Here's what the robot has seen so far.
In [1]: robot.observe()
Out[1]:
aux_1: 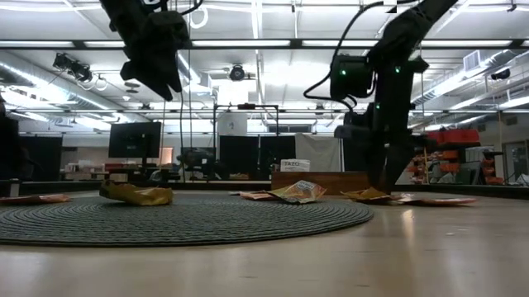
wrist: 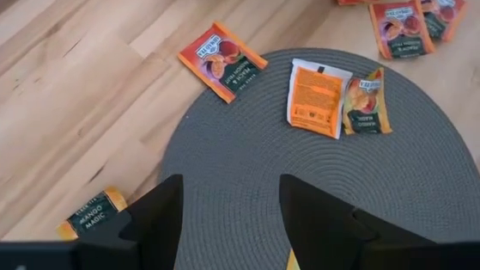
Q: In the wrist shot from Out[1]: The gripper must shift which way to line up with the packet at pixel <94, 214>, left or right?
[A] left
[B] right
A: [A]
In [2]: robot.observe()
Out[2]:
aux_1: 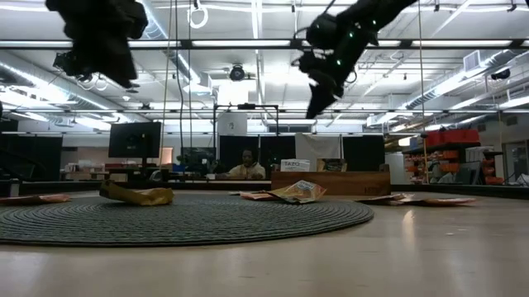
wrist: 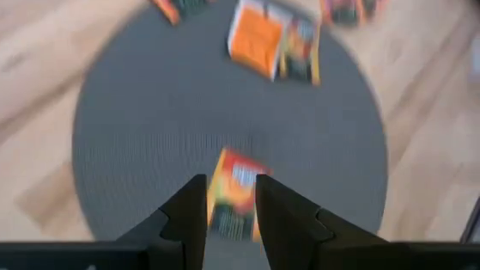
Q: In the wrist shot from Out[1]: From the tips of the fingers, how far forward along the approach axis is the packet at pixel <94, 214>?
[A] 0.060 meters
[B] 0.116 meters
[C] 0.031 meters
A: [B]
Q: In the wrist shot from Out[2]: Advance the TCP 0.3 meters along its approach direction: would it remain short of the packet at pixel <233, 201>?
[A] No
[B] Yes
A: [A]
